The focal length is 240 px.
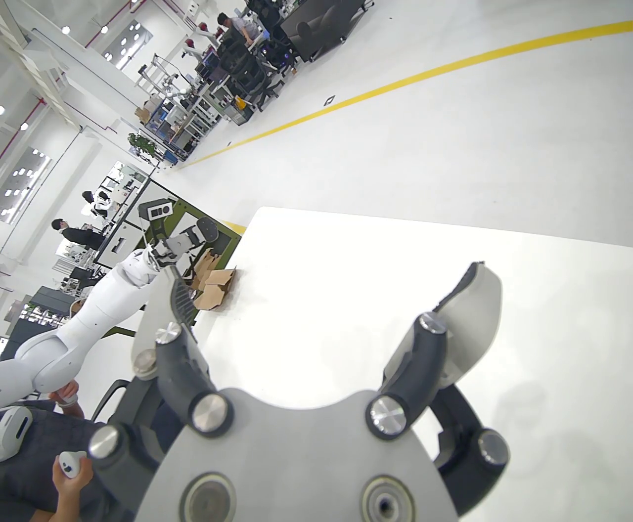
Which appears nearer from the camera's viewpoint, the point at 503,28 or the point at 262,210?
the point at 262,210

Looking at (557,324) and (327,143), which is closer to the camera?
(557,324)

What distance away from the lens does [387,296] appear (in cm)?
39.8

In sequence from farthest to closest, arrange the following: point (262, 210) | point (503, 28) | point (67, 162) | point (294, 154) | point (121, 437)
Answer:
point (67, 162) → point (294, 154) → point (503, 28) → point (262, 210) → point (121, 437)

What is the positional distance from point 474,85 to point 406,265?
1.600 m

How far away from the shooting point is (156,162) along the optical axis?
5.509 metres

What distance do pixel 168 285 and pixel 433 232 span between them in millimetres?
402

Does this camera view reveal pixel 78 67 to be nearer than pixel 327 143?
No

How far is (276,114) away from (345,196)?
93.61 inches

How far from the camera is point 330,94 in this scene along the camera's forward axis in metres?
2.551

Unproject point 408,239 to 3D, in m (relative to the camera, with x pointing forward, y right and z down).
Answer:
(0.419, 0.175, -0.023)

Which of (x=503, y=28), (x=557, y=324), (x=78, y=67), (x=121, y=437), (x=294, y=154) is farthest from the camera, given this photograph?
(x=78, y=67)

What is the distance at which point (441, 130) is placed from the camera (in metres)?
1.316

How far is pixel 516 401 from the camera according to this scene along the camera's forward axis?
23.8 centimetres

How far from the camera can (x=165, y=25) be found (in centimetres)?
512.8

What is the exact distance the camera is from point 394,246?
1.417 feet

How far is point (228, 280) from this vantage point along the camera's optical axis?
0.714 m

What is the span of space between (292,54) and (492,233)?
436.2cm

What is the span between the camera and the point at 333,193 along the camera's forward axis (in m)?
1.674

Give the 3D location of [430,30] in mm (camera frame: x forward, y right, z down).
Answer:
(1955, 1083, -1999)

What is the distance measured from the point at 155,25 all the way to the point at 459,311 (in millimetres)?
8246

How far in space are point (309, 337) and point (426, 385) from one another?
42.1 centimetres

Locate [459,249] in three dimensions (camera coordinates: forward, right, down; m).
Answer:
(0.354, 0.228, -0.003)
